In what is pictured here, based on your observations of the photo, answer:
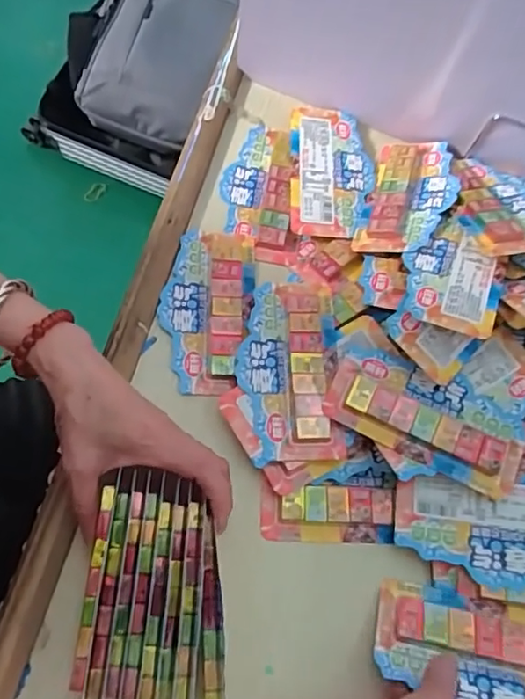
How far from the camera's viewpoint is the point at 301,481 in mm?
429

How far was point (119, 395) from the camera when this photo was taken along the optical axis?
1.247ft

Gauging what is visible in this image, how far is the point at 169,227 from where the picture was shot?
48.3 centimetres

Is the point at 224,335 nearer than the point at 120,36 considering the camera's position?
Yes

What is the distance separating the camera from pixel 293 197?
1.669ft

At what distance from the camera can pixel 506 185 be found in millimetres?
506

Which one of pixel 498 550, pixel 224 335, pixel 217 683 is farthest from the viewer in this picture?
pixel 224 335

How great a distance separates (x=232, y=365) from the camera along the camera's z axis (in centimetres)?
45.3

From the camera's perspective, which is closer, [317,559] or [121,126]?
[317,559]

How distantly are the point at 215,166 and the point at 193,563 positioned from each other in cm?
34.1

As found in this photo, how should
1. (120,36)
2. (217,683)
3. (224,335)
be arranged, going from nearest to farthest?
(217,683), (224,335), (120,36)

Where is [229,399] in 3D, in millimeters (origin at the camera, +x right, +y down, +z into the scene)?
(-26, 38, 438)

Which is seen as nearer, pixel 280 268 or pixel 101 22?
pixel 280 268

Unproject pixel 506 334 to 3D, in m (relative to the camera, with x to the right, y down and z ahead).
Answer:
(0.195, -0.012, 0.458)

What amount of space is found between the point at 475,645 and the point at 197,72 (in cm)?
112.5

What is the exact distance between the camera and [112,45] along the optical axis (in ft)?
3.831

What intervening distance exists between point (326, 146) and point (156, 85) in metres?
0.764

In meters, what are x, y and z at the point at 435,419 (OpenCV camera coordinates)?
(0.127, 0.051, 0.419)

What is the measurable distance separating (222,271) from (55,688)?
322 mm

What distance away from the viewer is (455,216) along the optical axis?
48.1 cm

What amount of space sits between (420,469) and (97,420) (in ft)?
0.758

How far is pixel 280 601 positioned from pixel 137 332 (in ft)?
0.743

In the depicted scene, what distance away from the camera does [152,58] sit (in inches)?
45.67
